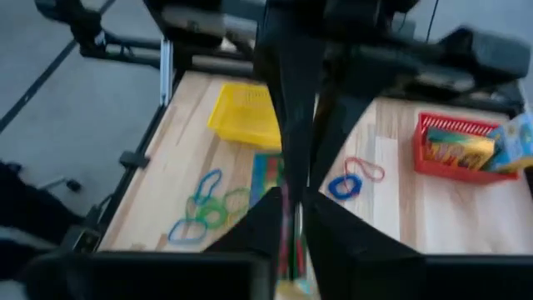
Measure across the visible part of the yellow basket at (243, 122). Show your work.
True span ~ 11.9 cm
Edge pixels: (242, 141), (254, 85)
Span in the image = sqrt((254 - 242)**2 + (141 - 85)**2) = 57 px
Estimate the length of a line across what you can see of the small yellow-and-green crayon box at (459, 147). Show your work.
True span ~ 5.7 cm
Edge pixels: (456, 166), (462, 134)
Span in the image = sqrt((462 - 456)**2 + (166 - 134)**2) = 33 px
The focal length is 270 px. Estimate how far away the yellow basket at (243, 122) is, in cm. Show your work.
Distance from the camera = focal length * true span / span in the image = 270 * 11.9 / 57 = 56.4 cm
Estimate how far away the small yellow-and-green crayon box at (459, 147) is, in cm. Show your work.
Distance from the camera = focal length * true span / span in the image = 270 * 5.7 / 33 = 46.6 cm
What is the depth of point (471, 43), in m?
0.122
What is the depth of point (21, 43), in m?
2.064
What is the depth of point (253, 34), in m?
0.136
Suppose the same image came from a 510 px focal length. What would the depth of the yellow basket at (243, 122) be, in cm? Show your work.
Distance from the camera = focal length * true span / span in the image = 510 * 11.9 / 57 = 106.5 cm
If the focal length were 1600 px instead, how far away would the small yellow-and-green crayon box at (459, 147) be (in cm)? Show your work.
Distance from the camera = focal length * true span / span in the image = 1600 * 5.7 / 33 = 276.4 cm
